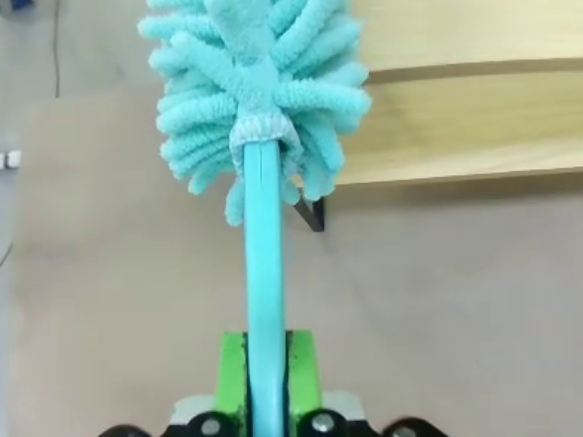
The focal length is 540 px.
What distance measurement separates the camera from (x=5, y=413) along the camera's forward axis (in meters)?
1.49

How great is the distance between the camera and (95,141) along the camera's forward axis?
2.119 ft

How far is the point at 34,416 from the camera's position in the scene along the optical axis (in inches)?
23.22

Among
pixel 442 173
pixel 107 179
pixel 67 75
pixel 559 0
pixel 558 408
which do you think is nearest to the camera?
pixel 559 0

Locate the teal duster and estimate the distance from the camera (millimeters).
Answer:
[250,31], 131 millimeters

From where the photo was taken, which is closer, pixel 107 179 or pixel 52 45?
pixel 107 179

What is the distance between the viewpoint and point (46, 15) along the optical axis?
1.83 meters

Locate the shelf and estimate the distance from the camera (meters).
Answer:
(478, 0), 0.230 meters

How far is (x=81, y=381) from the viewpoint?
0.59 metres

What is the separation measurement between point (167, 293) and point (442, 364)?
0.31 metres

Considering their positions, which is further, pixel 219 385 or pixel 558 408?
pixel 558 408

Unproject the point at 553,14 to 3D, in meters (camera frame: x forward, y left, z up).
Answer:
(0.222, -0.127, 0.095)

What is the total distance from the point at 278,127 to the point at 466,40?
13.9cm

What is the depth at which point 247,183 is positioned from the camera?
0.440 ft

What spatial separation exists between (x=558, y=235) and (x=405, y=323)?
0.19m

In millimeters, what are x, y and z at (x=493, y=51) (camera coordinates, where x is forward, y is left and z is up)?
(224, -93, 74)

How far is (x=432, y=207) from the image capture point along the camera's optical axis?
55.5 cm

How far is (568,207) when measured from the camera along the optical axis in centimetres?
52.6

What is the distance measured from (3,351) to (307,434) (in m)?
1.75
